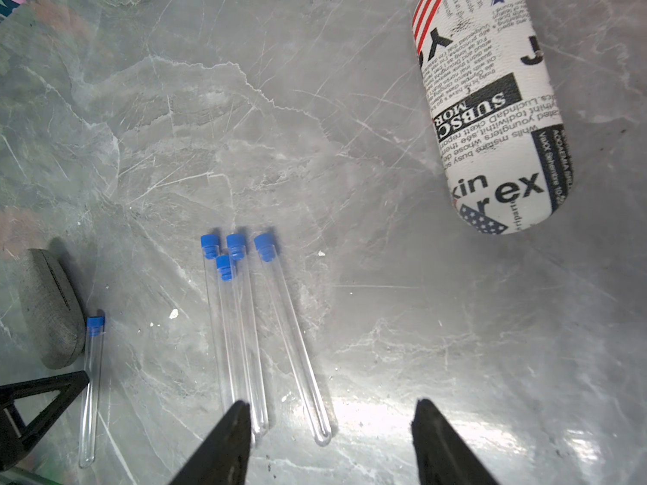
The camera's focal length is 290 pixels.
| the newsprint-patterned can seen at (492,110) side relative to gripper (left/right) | right |
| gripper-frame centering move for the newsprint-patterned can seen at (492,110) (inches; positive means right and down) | [4, -3] |
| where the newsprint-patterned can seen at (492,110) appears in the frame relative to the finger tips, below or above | above |
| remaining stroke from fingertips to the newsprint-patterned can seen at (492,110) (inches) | 4 |
